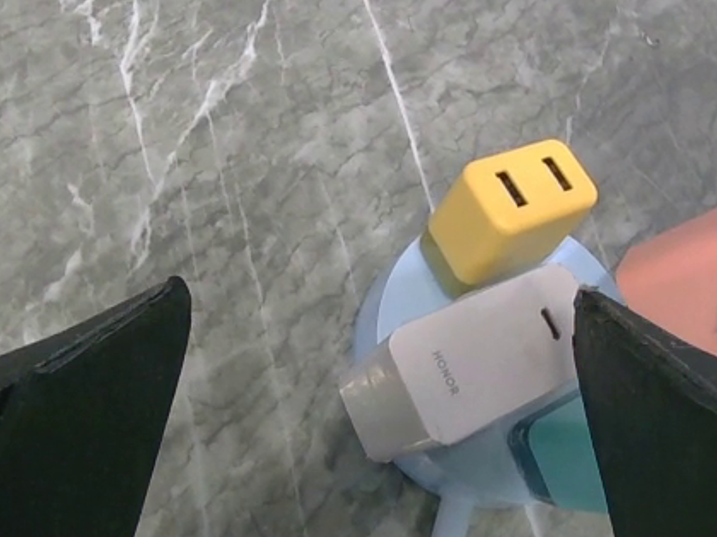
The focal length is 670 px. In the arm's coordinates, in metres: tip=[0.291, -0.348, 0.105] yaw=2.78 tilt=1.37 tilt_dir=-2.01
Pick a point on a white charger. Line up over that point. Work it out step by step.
White charger: at (473, 362)
Going straight down, the gripper lands at: (296, 388)
Offset right in the picture ≈ 0.025 m
Offset up in the picture ≈ -0.010 m, ignoring height (the point only appears above the landing spot because of the viewpoint)
Picture right, in the arm's axes = (cos(yaw), sin(yaw)) = (cos(2.78), sin(2.78)) = (-0.935, 0.354)
Picture up, in the arm's axes = (-sin(yaw), cos(yaw)) = (-0.354, -0.935)
Move = offset right × picture right + offset up × picture up = 0.025 × (-0.935, 0.354) + (-0.010) × (-0.354, -0.935) = (-0.020, 0.018) m
New position = tip + move = (0.291, -0.348) + (-0.020, 0.018) = (0.271, -0.330) m
Length of the move = √((-0.020)² + 0.018²) = 0.027 m
Lined up already (within 0.02 m)? 0.027 ≥ 0.02, so no
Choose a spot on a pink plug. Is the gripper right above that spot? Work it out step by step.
Pink plug: at (687, 278)
Going straight down, the gripper lands at: (296, 388)
Offset right in the picture ≈ 0.091 m
Offset up in the picture ≈ 0.020 m
Picture right, in the arm's axes = (cos(yaw), sin(yaw)) = (cos(2.78), sin(2.78)) = (-0.935, 0.354)
Picture up, in the arm's axes = (-sin(yaw), cos(yaw)) = (-0.354, -0.935)
Move = offset right × picture right + offset up × picture up = 0.091 × (-0.935, 0.354) + 0.020 × (-0.354, -0.935) = (-0.092, 0.014) m
New position = tip + move = (0.291, -0.348) + (-0.092, 0.014) = (0.199, -0.334) m
Length of the move = √((-0.092)² + 0.014²) = 0.093 m
Lined up (within 0.02 m)? 0.093 ≥ 0.02, so no
